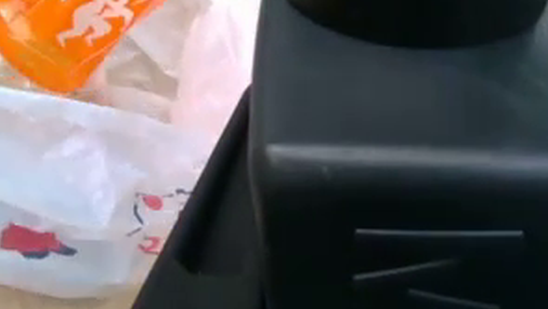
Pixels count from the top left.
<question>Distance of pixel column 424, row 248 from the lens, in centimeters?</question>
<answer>6.5 cm.</answer>
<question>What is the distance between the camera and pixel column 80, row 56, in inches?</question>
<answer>12.3 in.</answer>
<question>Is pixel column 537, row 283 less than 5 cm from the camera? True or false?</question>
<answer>False.</answer>
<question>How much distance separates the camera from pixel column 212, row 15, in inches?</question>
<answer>15.2 in.</answer>
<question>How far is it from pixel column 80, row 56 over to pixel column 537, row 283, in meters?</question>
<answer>0.282 m.</answer>
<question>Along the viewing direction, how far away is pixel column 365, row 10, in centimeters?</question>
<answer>6.6 cm.</answer>
